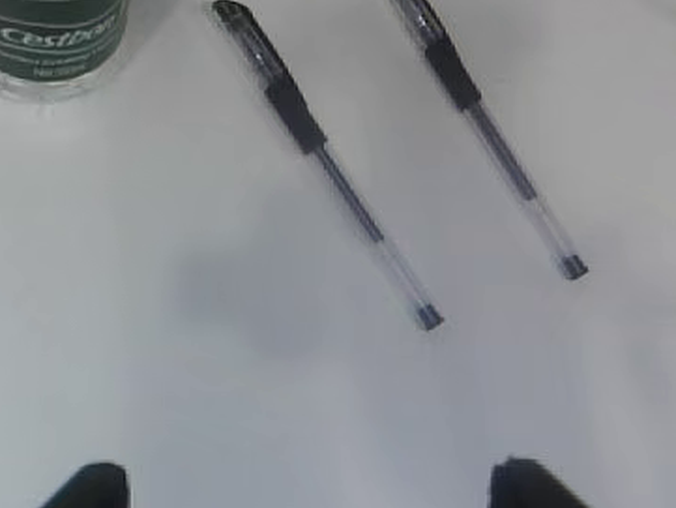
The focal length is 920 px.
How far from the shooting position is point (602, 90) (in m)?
0.41

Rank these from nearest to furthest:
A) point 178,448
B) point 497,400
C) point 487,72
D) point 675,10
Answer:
point 178,448
point 497,400
point 487,72
point 675,10

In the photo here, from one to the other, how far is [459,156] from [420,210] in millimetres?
30

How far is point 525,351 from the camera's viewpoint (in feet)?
1.20

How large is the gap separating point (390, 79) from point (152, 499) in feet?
0.62

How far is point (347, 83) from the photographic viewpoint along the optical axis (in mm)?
371

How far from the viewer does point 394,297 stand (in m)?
0.35

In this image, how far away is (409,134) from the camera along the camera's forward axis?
1.228 ft

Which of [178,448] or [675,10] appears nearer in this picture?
[178,448]

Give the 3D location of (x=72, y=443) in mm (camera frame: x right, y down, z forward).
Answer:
(-89, 64, 305)

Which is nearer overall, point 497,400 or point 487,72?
point 497,400

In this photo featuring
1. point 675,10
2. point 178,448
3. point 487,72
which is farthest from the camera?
point 675,10

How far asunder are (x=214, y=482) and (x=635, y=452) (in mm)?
169

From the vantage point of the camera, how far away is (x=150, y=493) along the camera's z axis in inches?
12.14

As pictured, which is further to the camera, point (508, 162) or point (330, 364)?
point (508, 162)

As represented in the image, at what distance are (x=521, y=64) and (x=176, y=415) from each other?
207mm

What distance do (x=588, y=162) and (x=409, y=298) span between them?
0.10 m

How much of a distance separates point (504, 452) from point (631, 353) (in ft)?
0.23

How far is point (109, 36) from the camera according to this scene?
0.977 feet

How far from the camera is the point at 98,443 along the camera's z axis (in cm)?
30.7

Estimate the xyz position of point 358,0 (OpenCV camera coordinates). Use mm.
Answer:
(8, -103, 382)

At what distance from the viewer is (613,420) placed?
37.0cm

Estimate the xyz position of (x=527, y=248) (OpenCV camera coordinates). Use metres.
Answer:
(0.076, -0.002, 0.378)
